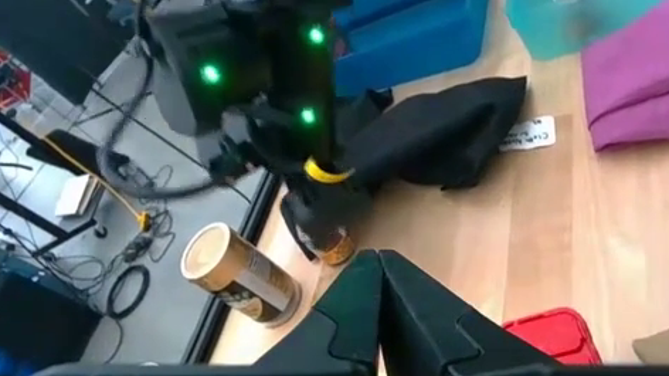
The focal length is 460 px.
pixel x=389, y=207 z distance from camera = 48 cm
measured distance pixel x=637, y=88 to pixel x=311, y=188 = 27 cm
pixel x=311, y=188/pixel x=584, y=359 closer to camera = pixel x=584, y=359
